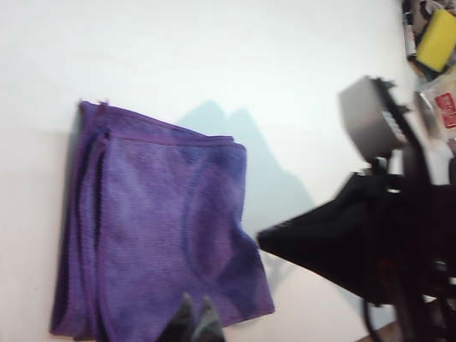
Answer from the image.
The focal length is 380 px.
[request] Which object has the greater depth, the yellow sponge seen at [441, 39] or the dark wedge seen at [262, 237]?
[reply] The yellow sponge.
